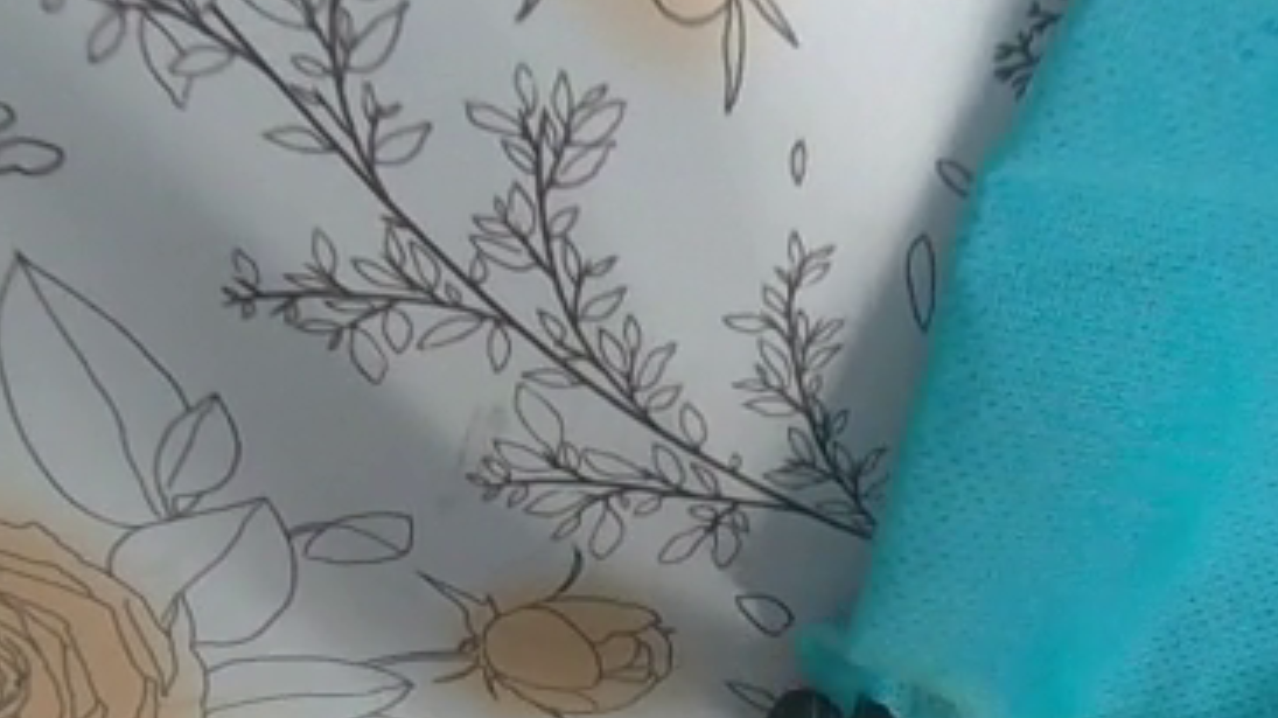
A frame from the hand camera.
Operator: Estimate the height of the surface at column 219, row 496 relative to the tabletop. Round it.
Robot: 0 cm
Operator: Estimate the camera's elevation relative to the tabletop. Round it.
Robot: 11 cm
